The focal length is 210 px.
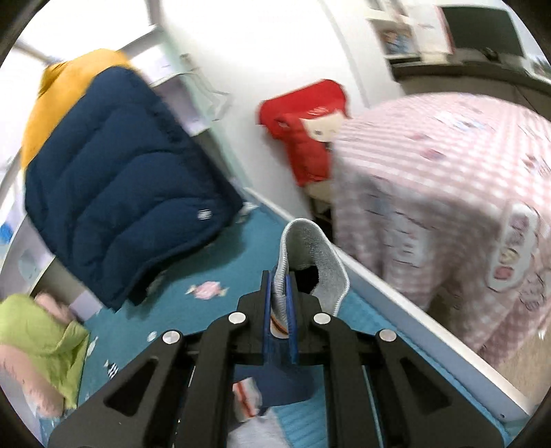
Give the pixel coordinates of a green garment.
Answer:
(45, 338)

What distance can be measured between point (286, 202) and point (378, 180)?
2.946 ft

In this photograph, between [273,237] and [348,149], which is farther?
[273,237]

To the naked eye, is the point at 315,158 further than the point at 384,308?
Yes

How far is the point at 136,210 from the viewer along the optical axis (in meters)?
0.474

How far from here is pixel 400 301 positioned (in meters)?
0.276

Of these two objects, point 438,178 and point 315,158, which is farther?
point 315,158

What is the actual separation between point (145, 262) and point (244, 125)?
685 millimetres

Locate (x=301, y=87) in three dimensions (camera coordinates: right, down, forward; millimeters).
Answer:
(129, -673, 886)

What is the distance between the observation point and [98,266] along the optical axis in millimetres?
464

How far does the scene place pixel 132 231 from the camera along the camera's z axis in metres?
0.512

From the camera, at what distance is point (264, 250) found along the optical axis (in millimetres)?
645

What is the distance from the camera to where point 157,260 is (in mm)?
576

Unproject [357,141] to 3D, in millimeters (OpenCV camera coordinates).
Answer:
(145, -147, 334)

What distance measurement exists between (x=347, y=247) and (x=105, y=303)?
0.723 m

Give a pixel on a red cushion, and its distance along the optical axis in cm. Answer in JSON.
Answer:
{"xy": [307, 138], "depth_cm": 81.3}

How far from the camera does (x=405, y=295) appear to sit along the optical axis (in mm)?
272

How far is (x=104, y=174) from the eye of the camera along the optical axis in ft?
1.325

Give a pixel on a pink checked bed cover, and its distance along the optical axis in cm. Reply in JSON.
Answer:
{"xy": [448, 193], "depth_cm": 16.3}

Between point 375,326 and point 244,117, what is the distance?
897mm
